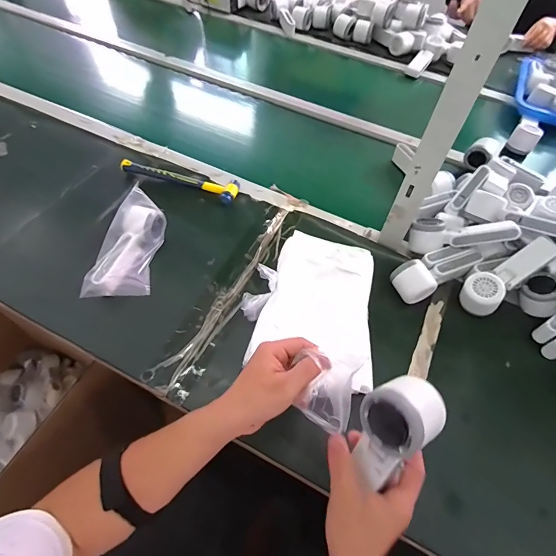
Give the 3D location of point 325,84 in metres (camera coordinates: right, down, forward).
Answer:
(0.287, -1.169, 2.172)

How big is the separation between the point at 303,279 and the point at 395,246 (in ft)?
0.680

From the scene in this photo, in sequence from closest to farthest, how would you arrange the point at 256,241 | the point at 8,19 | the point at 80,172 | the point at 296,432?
the point at 296,432, the point at 256,241, the point at 80,172, the point at 8,19

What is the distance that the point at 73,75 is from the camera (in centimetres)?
166.1

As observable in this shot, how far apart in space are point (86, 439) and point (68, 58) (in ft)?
5.591

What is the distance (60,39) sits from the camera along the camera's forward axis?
154.6 cm

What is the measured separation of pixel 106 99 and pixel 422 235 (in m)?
1.778

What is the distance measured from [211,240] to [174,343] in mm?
214

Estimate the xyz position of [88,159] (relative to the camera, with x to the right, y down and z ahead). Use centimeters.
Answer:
(-40.3, -25.3, 76.7)

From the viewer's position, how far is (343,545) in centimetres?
33.9

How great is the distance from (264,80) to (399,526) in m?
2.188

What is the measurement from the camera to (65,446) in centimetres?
61.3

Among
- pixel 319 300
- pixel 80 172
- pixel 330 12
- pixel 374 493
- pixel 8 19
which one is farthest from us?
pixel 8 19

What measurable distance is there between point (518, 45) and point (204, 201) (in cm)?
117.8

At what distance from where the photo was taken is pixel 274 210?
2.322 feet

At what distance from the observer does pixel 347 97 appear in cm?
232.0

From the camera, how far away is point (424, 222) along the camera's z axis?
639 mm

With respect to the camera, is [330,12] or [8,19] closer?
[330,12]

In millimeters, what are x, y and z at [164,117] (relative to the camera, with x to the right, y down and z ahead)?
(-608, -862, 1930)

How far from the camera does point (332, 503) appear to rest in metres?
0.347

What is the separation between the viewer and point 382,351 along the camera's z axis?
53.1cm

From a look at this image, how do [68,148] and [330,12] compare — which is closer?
[68,148]

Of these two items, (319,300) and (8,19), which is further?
(8,19)
